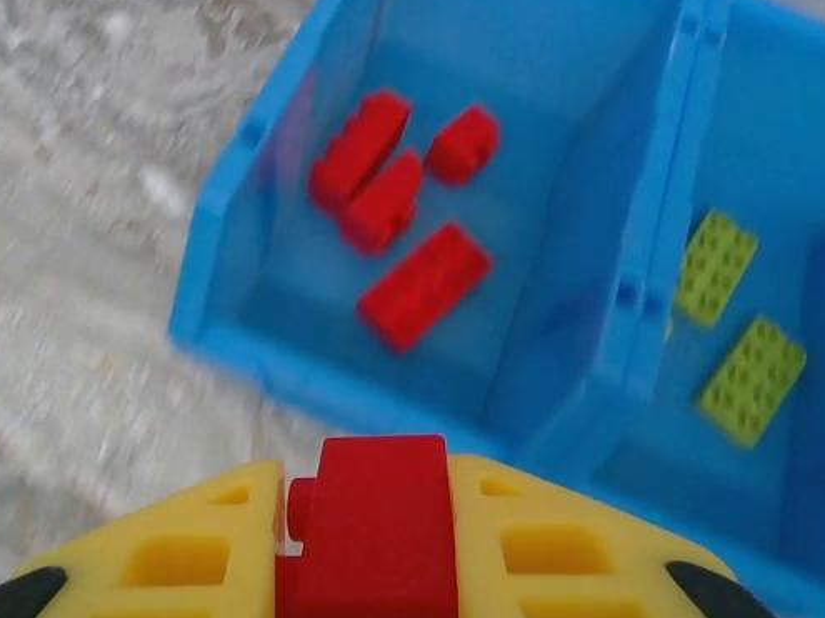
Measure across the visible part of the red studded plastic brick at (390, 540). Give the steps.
Actual size ≈ 1.6 cm
Edges: (304, 540), (454, 540)
Size in pixels = 454 − 304 = 150 px
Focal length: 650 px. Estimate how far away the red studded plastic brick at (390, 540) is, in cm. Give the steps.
Depth = focal length × actual size / size in pixels = 650 × 1.6 / 150 = 6.9 cm
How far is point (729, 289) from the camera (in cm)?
34.5
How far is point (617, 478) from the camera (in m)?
0.31
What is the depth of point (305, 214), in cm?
33.9
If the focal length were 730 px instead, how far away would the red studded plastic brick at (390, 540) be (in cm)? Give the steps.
Depth = focal length × actual size / size in pixels = 730 × 1.6 / 150 = 7.8 cm
